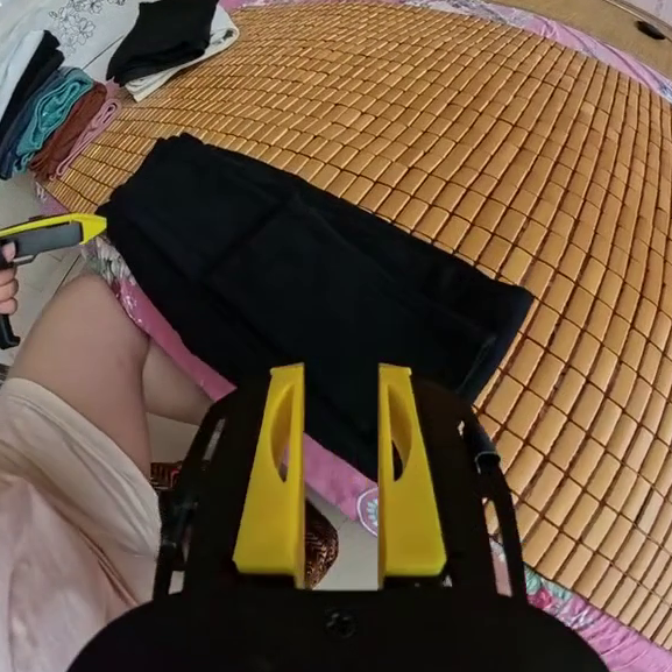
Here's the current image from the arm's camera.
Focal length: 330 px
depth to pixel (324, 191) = 309 mm
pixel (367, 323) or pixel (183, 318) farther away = pixel (183, 318)
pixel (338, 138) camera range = 341 mm
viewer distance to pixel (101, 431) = 254 mm
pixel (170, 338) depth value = 323 mm
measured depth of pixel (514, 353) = 227 mm
